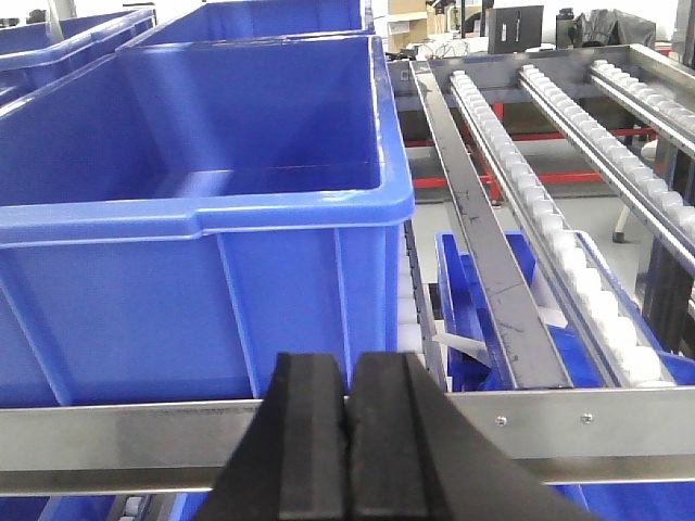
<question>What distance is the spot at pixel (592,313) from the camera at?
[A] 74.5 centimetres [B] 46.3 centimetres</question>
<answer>B</answer>
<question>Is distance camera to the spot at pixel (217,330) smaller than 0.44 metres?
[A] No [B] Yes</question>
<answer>B</answer>
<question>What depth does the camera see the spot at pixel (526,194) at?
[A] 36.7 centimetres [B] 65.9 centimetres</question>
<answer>B</answer>
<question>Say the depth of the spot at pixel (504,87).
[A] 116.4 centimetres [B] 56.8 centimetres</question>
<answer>A</answer>
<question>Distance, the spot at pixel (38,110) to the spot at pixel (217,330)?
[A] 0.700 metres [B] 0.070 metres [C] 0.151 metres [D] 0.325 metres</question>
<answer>D</answer>
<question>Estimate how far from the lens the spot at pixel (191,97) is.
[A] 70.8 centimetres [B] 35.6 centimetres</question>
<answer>A</answer>
